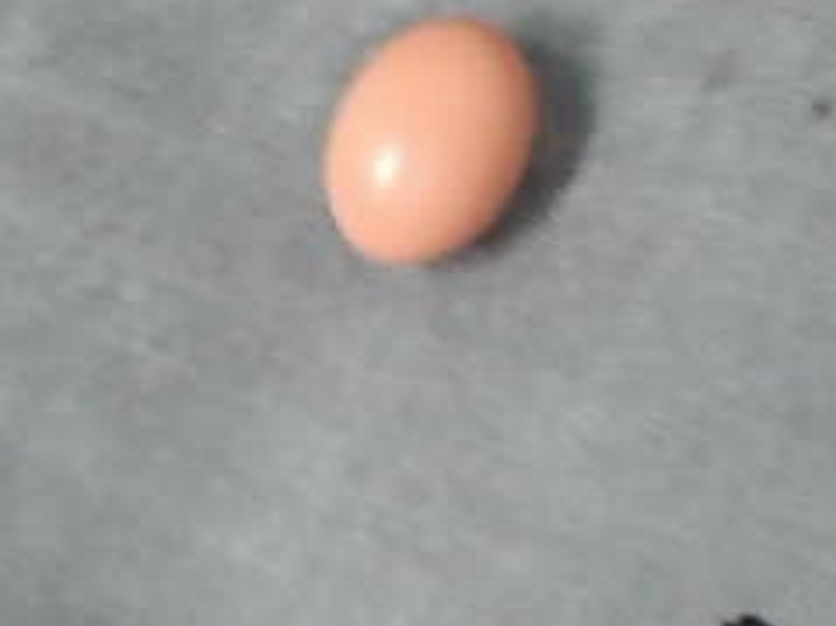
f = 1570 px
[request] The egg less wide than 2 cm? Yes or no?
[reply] no
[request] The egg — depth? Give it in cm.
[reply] 34.3 cm
